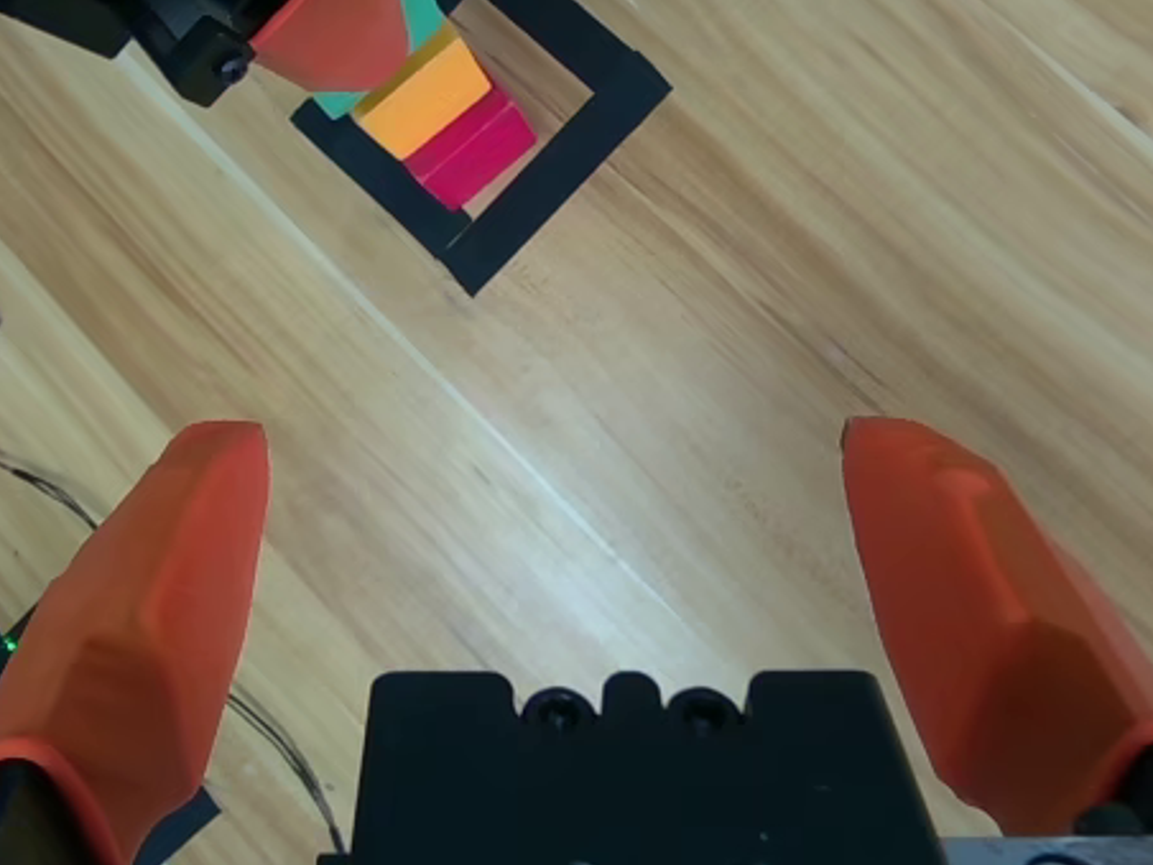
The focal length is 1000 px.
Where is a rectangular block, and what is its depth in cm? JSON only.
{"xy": [442, 82], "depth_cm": 29.3}
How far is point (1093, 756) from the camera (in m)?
0.092
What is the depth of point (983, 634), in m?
0.104
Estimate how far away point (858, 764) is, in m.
0.076
